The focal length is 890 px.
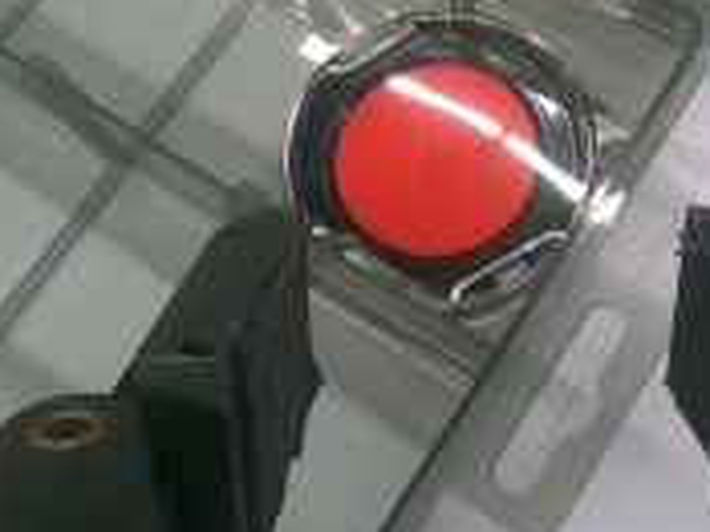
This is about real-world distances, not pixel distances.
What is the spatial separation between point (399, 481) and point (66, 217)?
92mm

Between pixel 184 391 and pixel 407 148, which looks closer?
pixel 184 391

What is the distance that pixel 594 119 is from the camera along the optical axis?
0.170 metres

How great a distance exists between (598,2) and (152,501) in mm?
154

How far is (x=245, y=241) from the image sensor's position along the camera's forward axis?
0.315 feet

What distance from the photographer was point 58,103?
20.4 cm

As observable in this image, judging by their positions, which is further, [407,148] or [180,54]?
[180,54]

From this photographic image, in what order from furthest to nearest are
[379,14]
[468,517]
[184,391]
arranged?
[379,14] → [468,517] → [184,391]

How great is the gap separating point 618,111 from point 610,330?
1.82 inches

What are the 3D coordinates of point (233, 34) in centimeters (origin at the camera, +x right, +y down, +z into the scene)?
(-2.7, -5.2, 20.1)

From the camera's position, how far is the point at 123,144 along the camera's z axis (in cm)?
19.8

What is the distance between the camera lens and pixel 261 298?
85 millimetres

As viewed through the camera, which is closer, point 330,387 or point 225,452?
point 225,452

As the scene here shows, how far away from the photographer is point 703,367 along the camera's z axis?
3.63 inches

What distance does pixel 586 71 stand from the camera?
0.183 metres

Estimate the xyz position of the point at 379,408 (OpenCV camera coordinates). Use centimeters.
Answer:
(0.5, 2.7, 17.0)

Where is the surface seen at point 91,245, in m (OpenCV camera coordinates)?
(-0.056, -0.004, 0.193)

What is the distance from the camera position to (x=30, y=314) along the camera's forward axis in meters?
0.191

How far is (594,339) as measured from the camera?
168 millimetres

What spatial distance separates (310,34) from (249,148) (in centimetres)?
3.0

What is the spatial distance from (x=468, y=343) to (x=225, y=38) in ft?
0.294

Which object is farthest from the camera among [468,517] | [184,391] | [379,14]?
[379,14]
